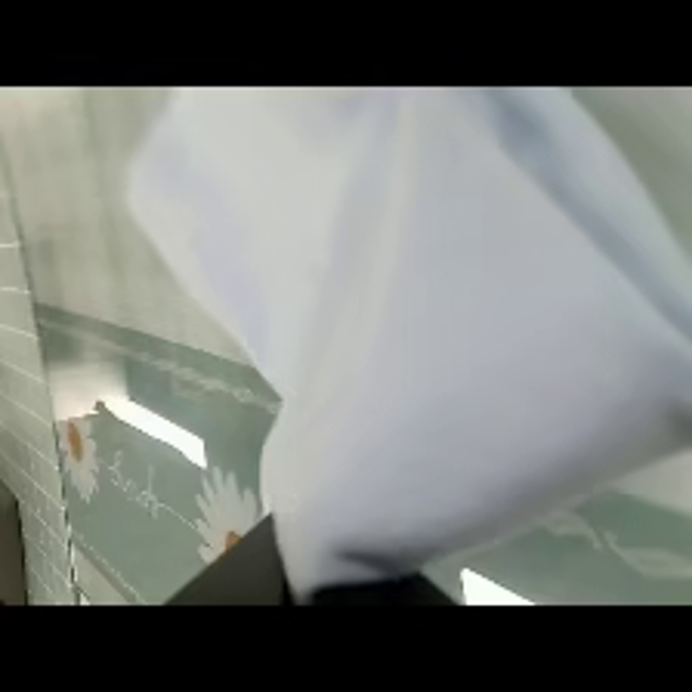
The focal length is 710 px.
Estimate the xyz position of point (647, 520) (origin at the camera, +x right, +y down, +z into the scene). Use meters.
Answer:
(0.105, 0.041, 0.214)

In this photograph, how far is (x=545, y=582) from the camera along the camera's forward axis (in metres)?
0.251

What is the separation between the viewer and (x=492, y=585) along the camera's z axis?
273 mm

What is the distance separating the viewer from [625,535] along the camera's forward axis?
0.222 m

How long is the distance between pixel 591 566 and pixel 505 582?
0.041 meters

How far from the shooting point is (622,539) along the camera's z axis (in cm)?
22.3

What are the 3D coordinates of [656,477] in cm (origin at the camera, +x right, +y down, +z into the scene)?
(10.5, 2.7, 21.0)

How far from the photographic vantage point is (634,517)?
0.218 meters

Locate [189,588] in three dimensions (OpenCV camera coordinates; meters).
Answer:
(-0.021, 0.039, 0.135)

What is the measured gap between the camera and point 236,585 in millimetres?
140

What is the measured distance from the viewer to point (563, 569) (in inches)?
9.60

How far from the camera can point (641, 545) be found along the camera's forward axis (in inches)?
8.57

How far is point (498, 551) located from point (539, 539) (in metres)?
0.021

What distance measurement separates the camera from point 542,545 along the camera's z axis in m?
0.250
